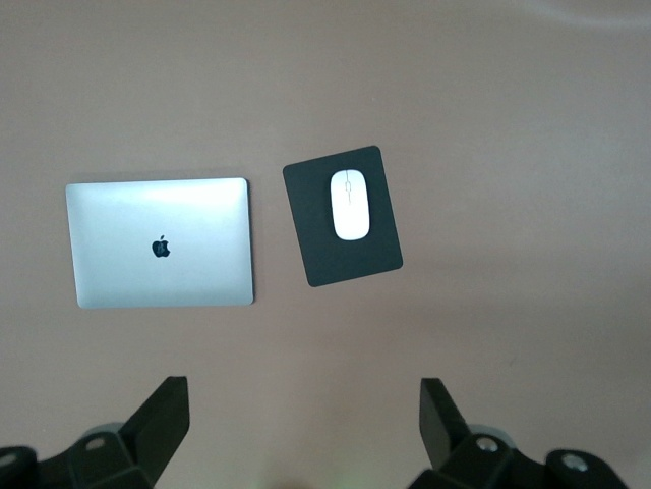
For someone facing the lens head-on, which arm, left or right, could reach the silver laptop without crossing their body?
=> Right.
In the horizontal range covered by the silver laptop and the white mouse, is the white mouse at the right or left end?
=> Right.
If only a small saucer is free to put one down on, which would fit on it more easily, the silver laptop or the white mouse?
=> The white mouse.
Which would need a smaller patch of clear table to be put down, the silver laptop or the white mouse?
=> The white mouse.
